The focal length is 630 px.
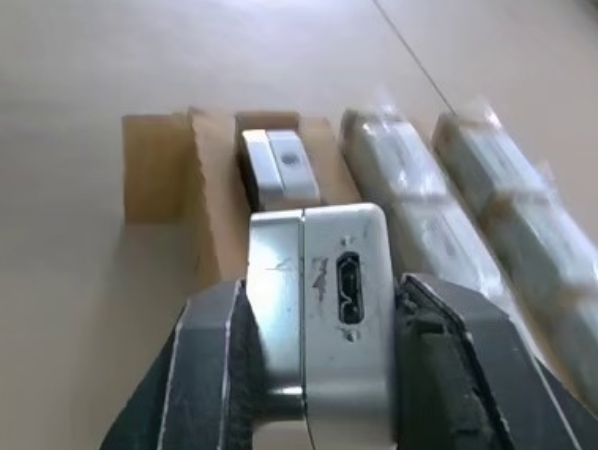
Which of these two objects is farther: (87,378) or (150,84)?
(150,84)

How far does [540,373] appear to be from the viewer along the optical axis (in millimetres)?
68

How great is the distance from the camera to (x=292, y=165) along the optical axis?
0.224 meters

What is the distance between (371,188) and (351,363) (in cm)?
15.7

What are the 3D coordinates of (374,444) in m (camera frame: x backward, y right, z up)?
(-0.087, 0.011, -0.031)

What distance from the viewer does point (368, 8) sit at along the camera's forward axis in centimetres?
44.2

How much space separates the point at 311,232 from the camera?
0.318ft

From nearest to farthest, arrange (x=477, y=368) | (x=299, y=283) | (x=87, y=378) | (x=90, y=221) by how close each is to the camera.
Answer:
(x=477, y=368)
(x=299, y=283)
(x=87, y=378)
(x=90, y=221)

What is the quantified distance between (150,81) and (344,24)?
15.1 cm

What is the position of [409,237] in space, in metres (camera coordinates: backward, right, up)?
(-0.217, 0.037, -0.004)

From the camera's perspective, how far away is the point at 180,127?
232 millimetres

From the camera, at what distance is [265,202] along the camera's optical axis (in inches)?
8.26

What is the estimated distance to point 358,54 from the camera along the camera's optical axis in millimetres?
392

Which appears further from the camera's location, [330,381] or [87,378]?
[87,378]

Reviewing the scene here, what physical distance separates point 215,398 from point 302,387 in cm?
2.0

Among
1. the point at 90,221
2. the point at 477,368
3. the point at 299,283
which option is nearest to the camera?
the point at 477,368

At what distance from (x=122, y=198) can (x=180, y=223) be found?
3.1cm

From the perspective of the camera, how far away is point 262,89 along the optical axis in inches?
13.44

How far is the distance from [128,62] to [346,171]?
0.508ft

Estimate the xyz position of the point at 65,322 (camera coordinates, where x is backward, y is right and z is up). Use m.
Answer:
(-0.213, -0.081, -0.034)

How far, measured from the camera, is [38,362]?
19.9cm

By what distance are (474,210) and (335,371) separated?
0.178 m

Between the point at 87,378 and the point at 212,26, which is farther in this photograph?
the point at 212,26
